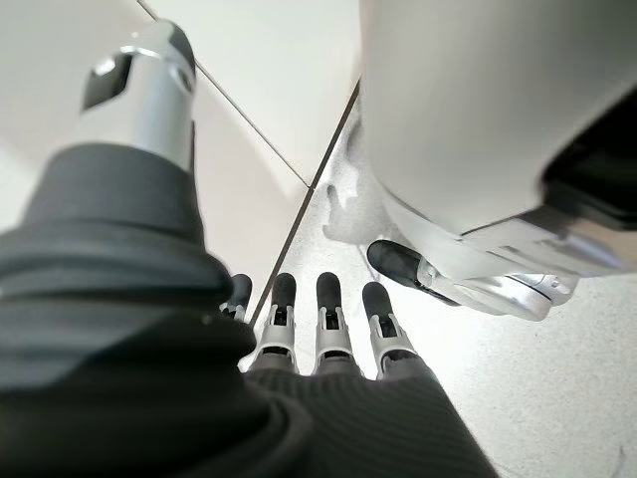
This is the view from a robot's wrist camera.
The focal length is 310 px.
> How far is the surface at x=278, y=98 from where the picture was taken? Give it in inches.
15.2 in or so.
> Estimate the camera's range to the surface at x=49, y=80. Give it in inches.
Somewhere near 7.0 in.
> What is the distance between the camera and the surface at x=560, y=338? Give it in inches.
Roughly 21.7 in from the viewpoint.
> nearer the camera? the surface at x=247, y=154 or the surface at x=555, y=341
The surface at x=247, y=154 is nearer.
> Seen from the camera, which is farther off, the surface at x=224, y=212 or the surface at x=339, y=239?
Farther: the surface at x=339, y=239
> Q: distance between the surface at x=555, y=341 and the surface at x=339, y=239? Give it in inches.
That's roughly 16.0 in.
